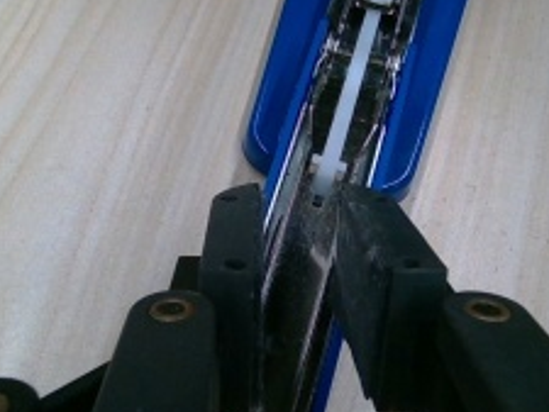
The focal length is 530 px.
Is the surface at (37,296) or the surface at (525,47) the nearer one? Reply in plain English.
In the comparison between the surface at (37,296) and the surface at (525,47), the closer to the camera is the surface at (37,296).

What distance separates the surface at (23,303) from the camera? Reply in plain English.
Relative to the camera, the surface at (23,303) sits at a depth of 13.6cm.

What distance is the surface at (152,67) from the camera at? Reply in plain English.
Measured from the camera, the surface at (152,67) is 16.5cm away.

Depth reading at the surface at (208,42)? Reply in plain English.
The distance from the camera to the surface at (208,42) is 17.0cm.

